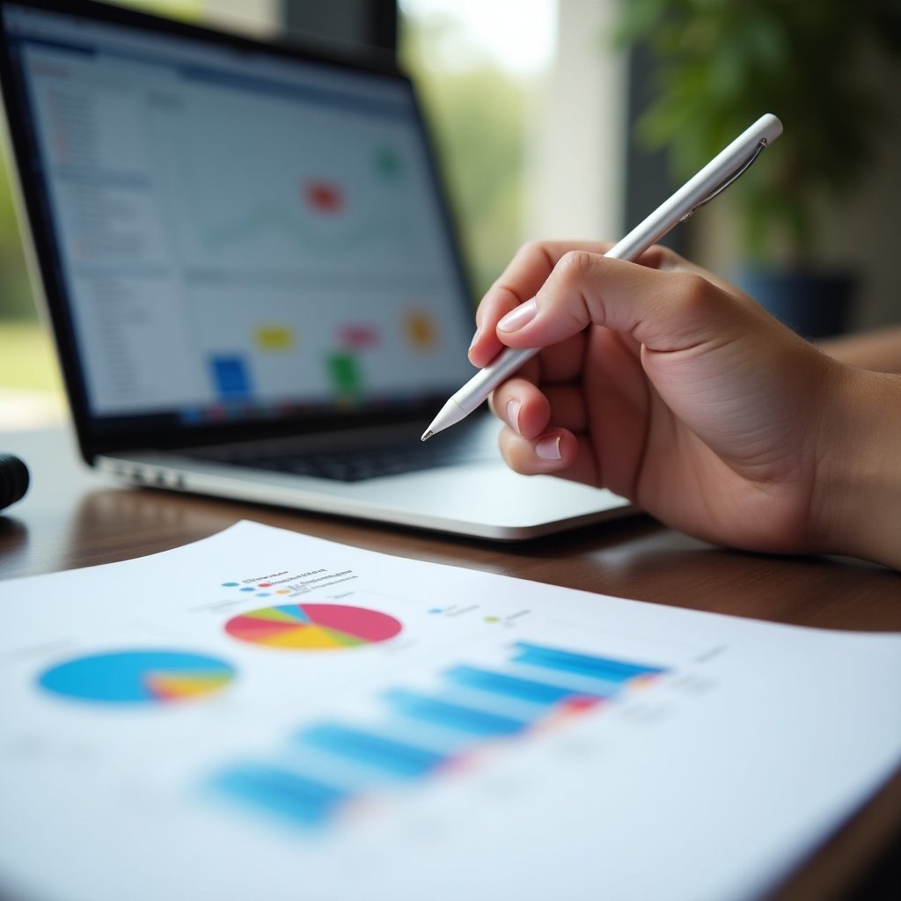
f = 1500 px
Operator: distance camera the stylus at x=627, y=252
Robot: 43.7 centimetres
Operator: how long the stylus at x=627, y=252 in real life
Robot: 13.7 centimetres
